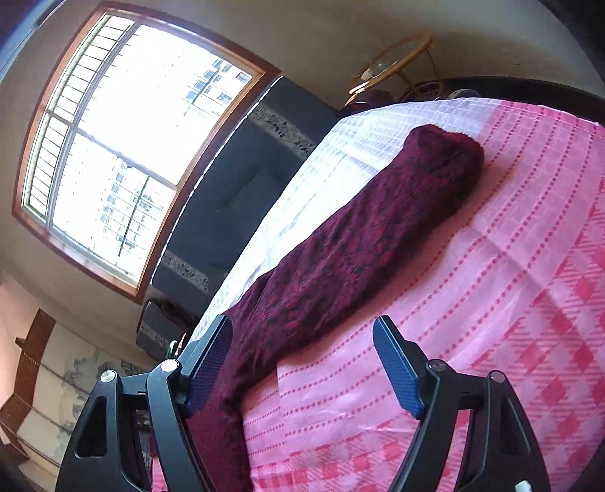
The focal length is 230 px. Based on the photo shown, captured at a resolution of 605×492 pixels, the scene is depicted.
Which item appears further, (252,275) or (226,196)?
(226,196)

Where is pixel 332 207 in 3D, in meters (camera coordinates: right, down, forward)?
(0.054, -0.089, 0.406)

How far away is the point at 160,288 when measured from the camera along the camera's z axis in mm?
1331

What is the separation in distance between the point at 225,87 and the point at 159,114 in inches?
20.28

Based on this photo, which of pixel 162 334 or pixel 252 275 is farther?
pixel 162 334

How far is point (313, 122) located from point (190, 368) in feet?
4.349

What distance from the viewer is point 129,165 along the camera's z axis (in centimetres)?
126.7

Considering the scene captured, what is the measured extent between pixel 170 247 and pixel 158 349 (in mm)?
879

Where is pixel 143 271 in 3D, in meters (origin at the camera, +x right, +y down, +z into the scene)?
(-1.243, 0.110, 1.533)

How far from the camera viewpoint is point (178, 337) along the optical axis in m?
1.443

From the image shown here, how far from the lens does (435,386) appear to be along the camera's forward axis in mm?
65

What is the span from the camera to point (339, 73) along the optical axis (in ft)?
3.845

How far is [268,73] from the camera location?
3.822 feet

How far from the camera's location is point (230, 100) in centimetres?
126.5

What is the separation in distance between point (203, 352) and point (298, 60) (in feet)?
5.640

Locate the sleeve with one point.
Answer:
(378, 242)

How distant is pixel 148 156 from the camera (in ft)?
4.266

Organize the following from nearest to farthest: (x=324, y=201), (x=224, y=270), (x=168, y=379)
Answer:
(x=168, y=379)
(x=324, y=201)
(x=224, y=270)
